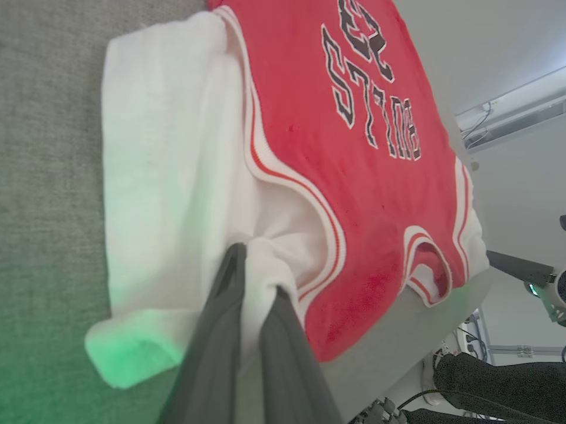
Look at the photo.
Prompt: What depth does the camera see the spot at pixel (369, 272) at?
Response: 18.6 centimetres.

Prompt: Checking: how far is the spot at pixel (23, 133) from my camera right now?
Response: 7.5 centimetres.

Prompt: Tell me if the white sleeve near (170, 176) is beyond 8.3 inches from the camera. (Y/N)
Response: N.

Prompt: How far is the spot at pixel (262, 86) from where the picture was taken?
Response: 14.4 centimetres.

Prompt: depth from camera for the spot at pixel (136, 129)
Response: 8.9 centimetres.

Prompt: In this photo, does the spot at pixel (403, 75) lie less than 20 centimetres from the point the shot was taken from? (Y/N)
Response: N.

